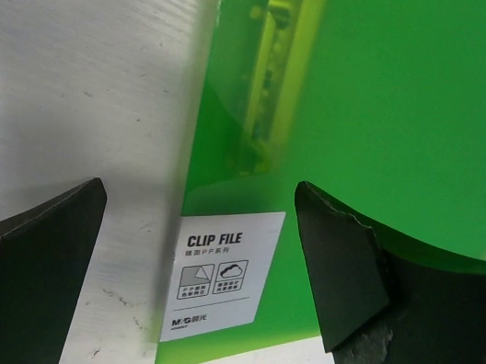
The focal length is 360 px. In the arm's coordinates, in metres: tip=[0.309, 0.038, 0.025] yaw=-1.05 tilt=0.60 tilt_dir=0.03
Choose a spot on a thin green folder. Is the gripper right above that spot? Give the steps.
Thin green folder: pixel (357, 81)
Spot straight below the gripper: (191, 177)
Error right in the image ≈ 0.077 m
Error up in the image ≈ 0.039 m
Image right, in the arm's axes = (cos(yaw), sin(yaw)) = (cos(-1.05), sin(-1.05)) = (0.498, -0.867)
Image up, in the arm's axes = (-sin(yaw), cos(yaw)) = (0.867, 0.498)
Move = error right × image right + error up × image up = 0.077 × (0.498, -0.867) + 0.039 × (0.867, 0.498) = (0.072, -0.047) m
Goal = tip + move = (0.309, 0.038) + (0.072, -0.047) = (0.381, -0.009) m
Distance to move = √(0.072² + (-0.047)²) = 0.086 m
Lined up (within 0.02 m)? 0.086 ≥ 0.02, so no
